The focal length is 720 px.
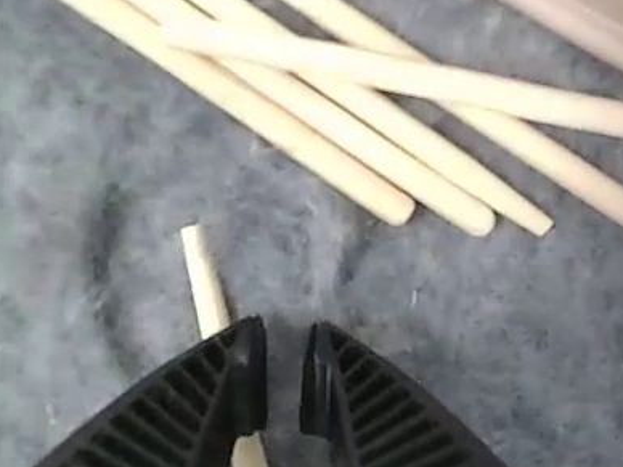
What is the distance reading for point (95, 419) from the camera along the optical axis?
0.099 meters

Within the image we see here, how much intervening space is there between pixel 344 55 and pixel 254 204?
30 mm

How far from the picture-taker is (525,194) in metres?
0.128

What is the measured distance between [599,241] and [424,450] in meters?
0.055

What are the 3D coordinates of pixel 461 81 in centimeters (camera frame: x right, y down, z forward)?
(2.5, -2.5, 12.0)

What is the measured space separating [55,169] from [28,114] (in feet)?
0.035

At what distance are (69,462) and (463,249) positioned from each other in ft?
0.236

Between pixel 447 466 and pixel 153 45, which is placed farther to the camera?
pixel 153 45

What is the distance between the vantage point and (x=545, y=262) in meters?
0.127

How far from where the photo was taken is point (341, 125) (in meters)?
0.124

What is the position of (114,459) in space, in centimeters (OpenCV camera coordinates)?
(-2.5, 2.9, 9.3)

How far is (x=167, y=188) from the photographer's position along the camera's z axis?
0.412 ft

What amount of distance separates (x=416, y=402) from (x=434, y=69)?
5.4 cm

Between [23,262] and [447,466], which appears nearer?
[447,466]

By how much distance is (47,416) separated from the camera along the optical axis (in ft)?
0.404

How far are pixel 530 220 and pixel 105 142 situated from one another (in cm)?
7.5

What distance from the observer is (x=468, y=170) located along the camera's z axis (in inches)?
4.91

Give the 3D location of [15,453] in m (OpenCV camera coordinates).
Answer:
(-0.050, 0.037, 0.123)

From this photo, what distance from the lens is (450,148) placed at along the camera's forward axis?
0.125m

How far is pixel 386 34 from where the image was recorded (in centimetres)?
12.5

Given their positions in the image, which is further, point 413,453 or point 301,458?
point 301,458
